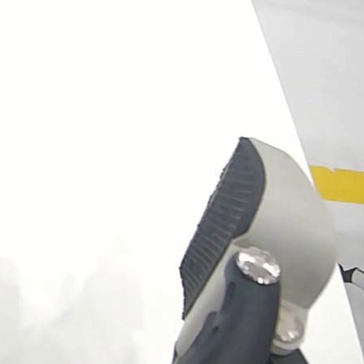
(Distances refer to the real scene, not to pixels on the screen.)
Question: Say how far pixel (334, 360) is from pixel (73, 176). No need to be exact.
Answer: It's about 0.15 m.

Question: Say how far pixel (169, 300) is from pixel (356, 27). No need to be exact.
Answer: It's about 1.89 m.

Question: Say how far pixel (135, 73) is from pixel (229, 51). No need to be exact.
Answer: It's about 0.08 m.

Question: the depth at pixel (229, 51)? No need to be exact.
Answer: Around 0.30 m.

